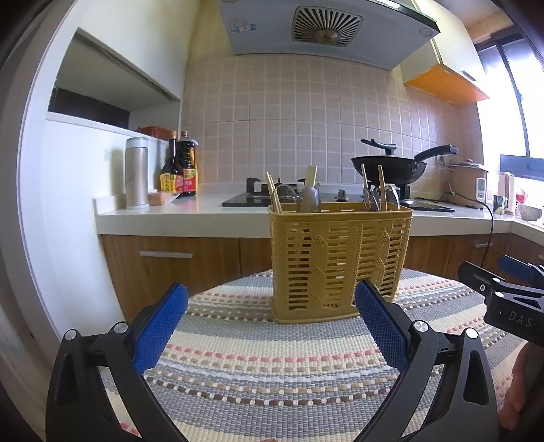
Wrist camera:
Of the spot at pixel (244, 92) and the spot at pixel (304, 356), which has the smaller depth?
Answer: the spot at pixel (304, 356)
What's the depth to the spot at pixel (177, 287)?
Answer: 101 mm
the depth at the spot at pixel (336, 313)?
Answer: 251 mm
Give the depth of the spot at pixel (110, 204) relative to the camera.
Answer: 457 mm
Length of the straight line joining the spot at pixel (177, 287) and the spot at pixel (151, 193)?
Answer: 556 mm
